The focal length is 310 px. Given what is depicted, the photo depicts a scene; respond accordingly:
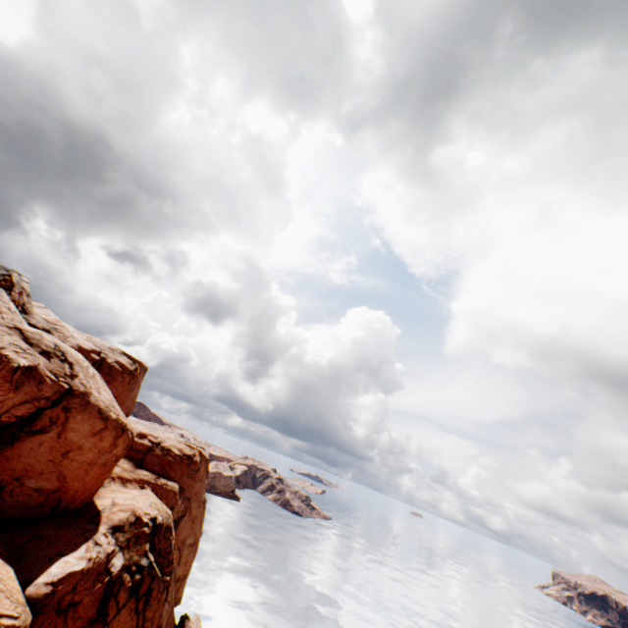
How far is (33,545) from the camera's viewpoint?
2202cm

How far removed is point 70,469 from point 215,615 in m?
37.1

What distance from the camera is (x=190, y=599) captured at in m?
47.2

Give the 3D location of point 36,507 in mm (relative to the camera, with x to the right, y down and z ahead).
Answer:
(-21422, 14976, 24266)

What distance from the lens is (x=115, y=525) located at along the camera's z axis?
25.8 metres

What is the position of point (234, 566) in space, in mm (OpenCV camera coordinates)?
(-15966, 50444, 62688)

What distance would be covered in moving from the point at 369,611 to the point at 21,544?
2789 inches

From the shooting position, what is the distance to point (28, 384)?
2325 centimetres

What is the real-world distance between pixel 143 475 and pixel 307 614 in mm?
40682

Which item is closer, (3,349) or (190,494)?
(3,349)

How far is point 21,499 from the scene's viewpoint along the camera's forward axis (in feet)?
76.9

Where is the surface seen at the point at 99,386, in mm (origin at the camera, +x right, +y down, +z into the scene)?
(-20879, 7023, 30578)

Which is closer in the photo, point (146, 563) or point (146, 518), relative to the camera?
point (146, 563)

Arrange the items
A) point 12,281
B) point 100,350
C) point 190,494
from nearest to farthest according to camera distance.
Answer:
1. point 12,281
2. point 100,350
3. point 190,494

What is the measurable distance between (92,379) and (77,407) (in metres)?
4.09

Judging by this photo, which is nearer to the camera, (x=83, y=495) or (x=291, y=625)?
(x=83, y=495)

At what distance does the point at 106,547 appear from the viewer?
77.4ft

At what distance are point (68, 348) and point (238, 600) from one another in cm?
5057

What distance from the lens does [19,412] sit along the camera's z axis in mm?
22797

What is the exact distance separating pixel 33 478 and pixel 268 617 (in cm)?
4625

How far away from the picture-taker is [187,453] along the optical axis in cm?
4856

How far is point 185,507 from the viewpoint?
4612 cm

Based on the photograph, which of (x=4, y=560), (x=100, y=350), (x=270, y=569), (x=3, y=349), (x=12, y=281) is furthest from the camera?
(x=270, y=569)
